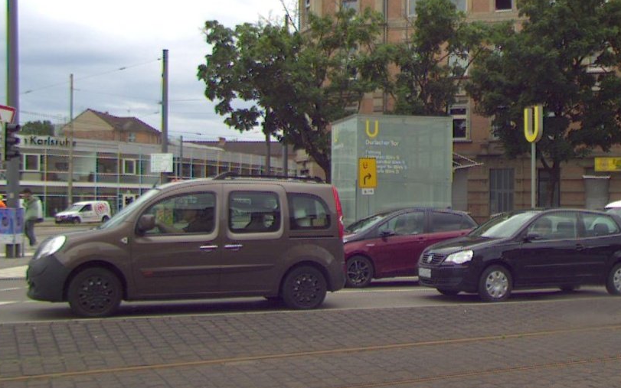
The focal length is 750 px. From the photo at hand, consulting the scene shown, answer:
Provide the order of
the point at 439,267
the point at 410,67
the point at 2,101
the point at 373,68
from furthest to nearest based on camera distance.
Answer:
the point at 410,67
the point at 373,68
the point at 2,101
the point at 439,267

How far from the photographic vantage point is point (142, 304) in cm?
1040

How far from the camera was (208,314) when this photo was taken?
8932 millimetres

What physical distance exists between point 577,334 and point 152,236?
529cm

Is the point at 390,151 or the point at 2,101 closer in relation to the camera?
the point at 2,101

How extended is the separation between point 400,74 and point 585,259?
2734cm

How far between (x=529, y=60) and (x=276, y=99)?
11717 mm

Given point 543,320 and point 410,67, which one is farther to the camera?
point 410,67

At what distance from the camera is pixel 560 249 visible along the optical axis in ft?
38.3

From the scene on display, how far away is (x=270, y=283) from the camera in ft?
33.7

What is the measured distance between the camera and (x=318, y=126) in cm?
3761

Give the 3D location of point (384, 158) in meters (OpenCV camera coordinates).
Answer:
(2.43, -1.10, 24.12)

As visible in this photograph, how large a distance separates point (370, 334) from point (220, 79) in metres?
32.1

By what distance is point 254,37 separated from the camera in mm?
36441

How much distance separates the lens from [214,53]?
37.9 meters

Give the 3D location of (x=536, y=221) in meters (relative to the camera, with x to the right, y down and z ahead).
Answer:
(3.77, 0.44, 12.25)

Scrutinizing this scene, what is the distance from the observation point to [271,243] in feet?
33.6

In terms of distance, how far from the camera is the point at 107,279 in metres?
9.62

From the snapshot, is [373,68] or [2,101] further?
[373,68]

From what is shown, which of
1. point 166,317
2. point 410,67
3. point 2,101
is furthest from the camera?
point 410,67

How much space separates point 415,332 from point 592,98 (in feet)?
98.2

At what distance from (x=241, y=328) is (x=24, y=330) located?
216 cm

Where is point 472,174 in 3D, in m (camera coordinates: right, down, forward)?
(9.33, -1.04, 42.35)
